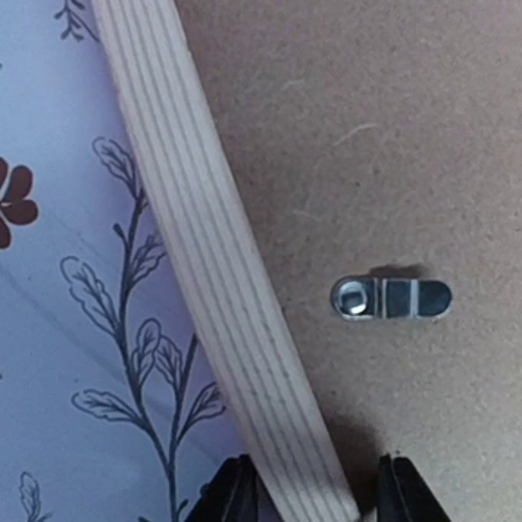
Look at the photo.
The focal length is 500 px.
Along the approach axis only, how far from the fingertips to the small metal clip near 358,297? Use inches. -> 1.1
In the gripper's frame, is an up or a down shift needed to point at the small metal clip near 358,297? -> up
